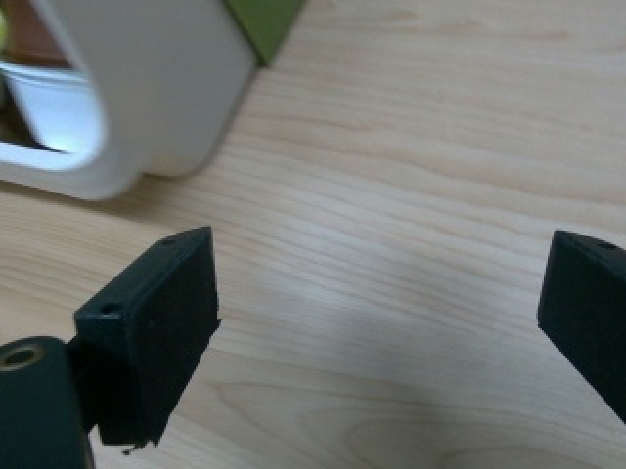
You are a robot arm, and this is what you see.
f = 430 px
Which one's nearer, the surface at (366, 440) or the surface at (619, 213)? surface at (366, 440)
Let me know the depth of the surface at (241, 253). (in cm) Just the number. 17.4
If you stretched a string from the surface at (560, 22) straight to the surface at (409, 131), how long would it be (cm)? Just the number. 12.1
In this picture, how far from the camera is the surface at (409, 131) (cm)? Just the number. 19.8
